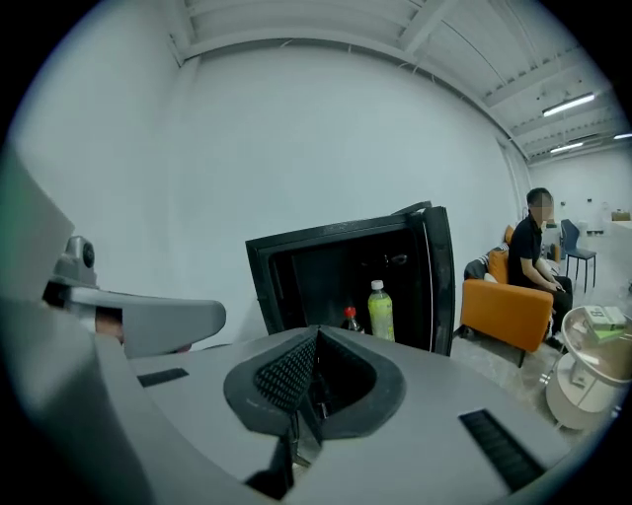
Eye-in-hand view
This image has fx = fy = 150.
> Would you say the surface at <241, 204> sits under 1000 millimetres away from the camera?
Yes.
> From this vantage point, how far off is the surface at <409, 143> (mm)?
763 millimetres from the camera.
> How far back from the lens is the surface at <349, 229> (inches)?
That's 11 inches.
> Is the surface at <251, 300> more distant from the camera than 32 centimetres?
Yes.
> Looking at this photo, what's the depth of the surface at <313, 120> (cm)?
Its depth is about 65 centimetres.
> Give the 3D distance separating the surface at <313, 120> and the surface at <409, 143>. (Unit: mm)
I get 638 millimetres.
